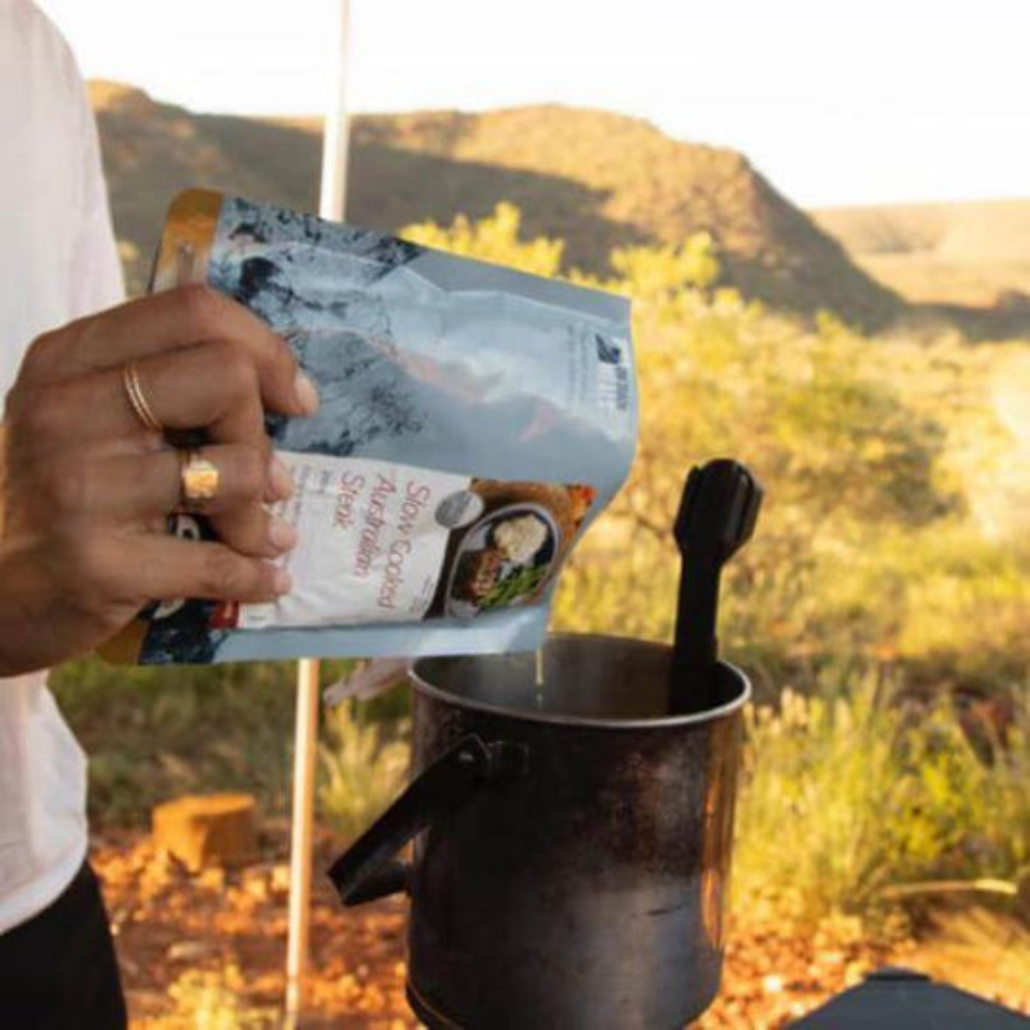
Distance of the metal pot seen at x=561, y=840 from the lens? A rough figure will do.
Roughly 75 centimetres.
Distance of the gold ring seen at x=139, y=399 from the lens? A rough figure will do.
Roughly 62 centimetres.
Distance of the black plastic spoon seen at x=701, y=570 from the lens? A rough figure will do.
Roughly 78 centimetres.
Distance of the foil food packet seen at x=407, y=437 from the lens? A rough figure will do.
Roughly 68 centimetres.
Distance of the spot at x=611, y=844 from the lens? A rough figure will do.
Roughly 76 centimetres.
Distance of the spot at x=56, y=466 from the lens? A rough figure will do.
Roughly 63 centimetres.
